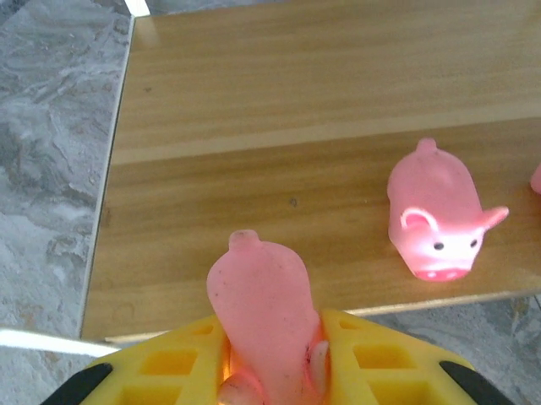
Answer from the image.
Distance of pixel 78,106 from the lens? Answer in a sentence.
Pixel 78,106 is at a depth of 40.4 cm.
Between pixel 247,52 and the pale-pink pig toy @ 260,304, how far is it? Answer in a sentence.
The estimated distance from pixel 247,52 to the pale-pink pig toy @ 260,304 is 16.0 cm.
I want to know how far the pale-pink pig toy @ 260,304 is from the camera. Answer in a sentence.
The distance between the lens and the pale-pink pig toy @ 260,304 is 7.4 cm.
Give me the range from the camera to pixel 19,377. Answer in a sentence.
The camera is separated from pixel 19,377 by 26.1 cm.
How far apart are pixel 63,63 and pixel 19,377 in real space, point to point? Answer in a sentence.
The Euclidean distance from pixel 63,63 to pixel 19,377 measures 38.7 cm.
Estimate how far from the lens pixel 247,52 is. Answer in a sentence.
Pixel 247,52 is at a depth of 19.0 cm.
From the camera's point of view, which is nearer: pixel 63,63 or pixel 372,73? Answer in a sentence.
Between pixel 63,63 and pixel 372,73, the one closer to the camera is pixel 372,73.
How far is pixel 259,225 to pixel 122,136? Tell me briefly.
Straight-line distance, pixel 259,225 to pixel 122,136: 8.7 cm.
